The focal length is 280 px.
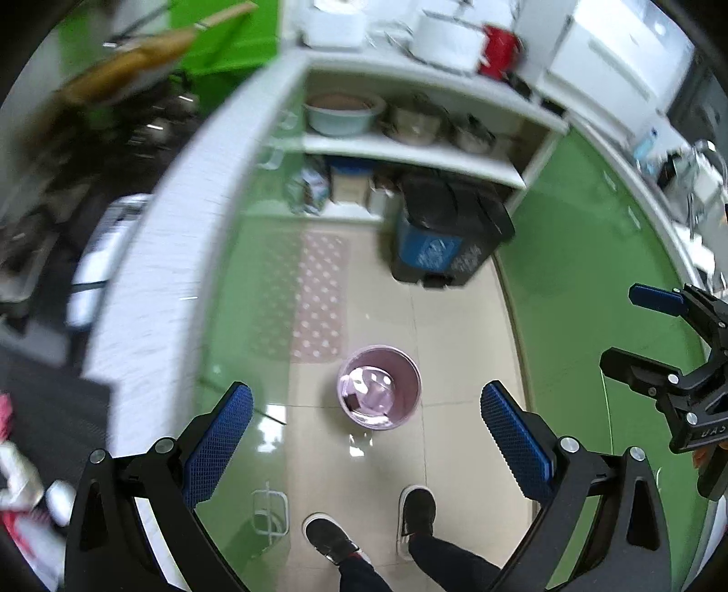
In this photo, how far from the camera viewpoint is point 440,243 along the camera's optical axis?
900 millimetres

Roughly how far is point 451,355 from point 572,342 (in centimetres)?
45.9

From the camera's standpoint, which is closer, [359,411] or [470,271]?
[359,411]

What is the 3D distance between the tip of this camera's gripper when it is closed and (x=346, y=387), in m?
0.658

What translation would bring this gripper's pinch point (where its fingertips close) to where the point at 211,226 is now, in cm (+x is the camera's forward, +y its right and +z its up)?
(7.6, -13.2, 10.5)

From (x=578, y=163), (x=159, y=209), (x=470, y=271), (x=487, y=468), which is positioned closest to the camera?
(x=159, y=209)

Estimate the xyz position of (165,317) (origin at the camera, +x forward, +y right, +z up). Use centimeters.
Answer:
(16.4, -14.4, -0.6)

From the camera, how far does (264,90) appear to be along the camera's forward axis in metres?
0.357

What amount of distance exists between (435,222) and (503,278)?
0.605 m

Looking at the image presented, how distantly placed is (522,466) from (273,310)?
56.3 cm

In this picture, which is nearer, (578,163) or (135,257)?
(135,257)

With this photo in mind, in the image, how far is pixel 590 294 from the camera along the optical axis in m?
0.663

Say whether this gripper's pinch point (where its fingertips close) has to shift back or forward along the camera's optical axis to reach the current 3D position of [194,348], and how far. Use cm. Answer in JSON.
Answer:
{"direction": "forward", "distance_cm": 4.8}

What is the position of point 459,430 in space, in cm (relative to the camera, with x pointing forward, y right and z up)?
(89.4, 33.1, -43.1)

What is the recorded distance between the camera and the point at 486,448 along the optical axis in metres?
0.871

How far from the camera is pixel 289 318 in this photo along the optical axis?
33.22 inches

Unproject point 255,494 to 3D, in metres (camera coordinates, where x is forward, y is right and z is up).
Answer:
(0.342, -0.174, -0.289)

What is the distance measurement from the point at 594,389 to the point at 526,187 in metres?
0.828

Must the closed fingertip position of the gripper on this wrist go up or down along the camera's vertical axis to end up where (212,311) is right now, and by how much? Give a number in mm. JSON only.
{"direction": "up", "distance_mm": 32}

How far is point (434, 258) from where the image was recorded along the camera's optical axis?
3.228ft

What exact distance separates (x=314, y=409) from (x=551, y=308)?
909mm

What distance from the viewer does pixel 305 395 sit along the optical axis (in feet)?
2.903

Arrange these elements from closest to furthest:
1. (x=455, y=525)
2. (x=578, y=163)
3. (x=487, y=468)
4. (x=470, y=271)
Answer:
(x=578, y=163) → (x=455, y=525) → (x=487, y=468) → (x=470, y=271)

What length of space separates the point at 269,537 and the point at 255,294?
17.58 inches

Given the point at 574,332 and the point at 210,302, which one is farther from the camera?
the point at 574,332

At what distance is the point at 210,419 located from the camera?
7.7 centimetres

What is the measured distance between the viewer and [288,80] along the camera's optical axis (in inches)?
15.40
